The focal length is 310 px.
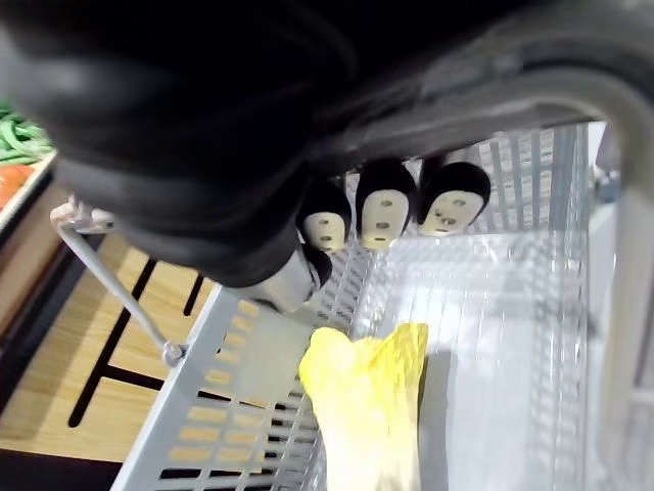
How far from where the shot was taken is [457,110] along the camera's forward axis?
62 millimetres

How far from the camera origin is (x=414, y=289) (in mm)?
315

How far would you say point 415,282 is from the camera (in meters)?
0.32

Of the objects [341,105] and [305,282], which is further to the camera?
[305,282]

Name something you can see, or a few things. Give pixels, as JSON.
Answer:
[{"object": "basket", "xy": [246, 358]}, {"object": "cabbage", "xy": [368, 400]}]

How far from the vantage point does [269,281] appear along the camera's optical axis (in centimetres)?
8.8

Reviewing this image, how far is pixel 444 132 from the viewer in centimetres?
6.7

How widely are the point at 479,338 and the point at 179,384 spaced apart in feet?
0.76

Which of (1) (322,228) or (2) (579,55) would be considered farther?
(1) (322,228)

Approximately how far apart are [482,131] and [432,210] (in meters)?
0.03

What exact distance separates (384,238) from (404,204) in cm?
2.2

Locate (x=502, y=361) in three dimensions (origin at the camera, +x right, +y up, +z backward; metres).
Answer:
(0.143, -0.081, -0.242)

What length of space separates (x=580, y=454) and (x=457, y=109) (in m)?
0.21

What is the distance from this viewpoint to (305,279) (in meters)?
0.10

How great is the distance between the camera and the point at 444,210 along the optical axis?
9.2 cm

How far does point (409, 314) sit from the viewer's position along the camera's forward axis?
30.4 centimetres

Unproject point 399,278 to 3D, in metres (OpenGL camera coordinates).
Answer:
(0.084, -0.023, -0.327)

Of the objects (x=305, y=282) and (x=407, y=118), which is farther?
(x=305, y=282)
